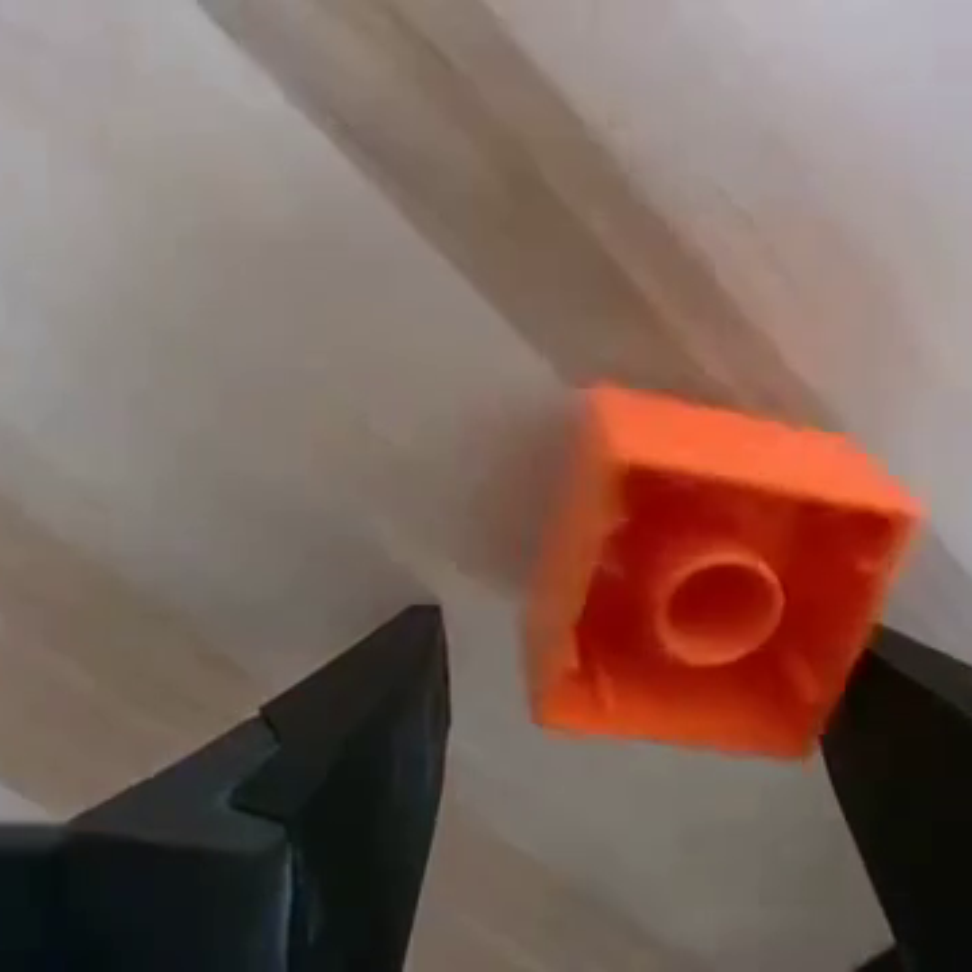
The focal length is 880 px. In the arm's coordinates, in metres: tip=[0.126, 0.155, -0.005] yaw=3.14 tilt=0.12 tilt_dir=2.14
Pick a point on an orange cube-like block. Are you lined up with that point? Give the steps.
Orange cube-like block: at (719, 565)
Going straight down, the gripper lands at: (641, 640)
Offset right in the picture ≈ 0.004 m
Offset up in the picture ≈ 0.022 m
Picture right, in the arm's axes = (cos(yaw), sin(yaw)) = (cos(3.14), sin(3.14)) = (-1.000, 0.002)
Picture up, in the arm's axes = (-sin(yaw), cos(yaw)) = (-0.002, -1.000)
Move = offset right × picture right + offset up × picture up = 0.004 × (-1.000, 0.002) + 0.022 × (-0.002, -1.000) = (-0.004, -0.022) m
Goal = tip + move = (0.126, 0.155) + (-0.004, -0.022) = (0.122, 0.133) m
Distance to move = √((-0.004)² + (-0.022)²) = 0.022 m
Lined up (within 0.02 m)? 0.022 ≥ 0.02, so no
